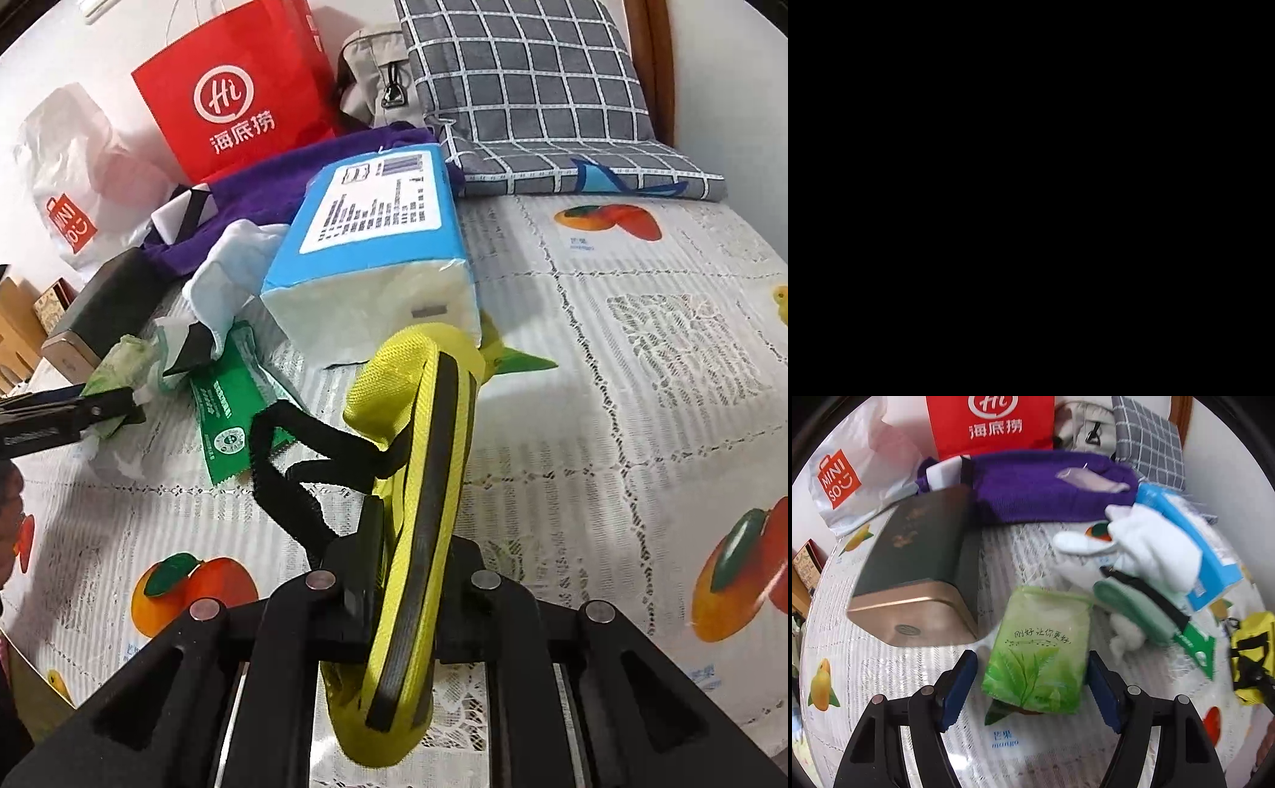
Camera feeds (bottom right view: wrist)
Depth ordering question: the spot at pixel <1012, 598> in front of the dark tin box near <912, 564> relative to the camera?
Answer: no
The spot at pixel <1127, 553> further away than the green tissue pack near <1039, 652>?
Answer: yes
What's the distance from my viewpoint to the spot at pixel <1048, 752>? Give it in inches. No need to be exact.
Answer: I'd say 4in.
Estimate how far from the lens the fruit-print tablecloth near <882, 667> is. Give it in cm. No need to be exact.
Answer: It's 11cm away.
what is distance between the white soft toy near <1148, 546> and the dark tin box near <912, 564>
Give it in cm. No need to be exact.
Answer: About 16cm, straight-line.
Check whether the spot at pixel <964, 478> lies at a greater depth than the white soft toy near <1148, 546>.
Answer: yes
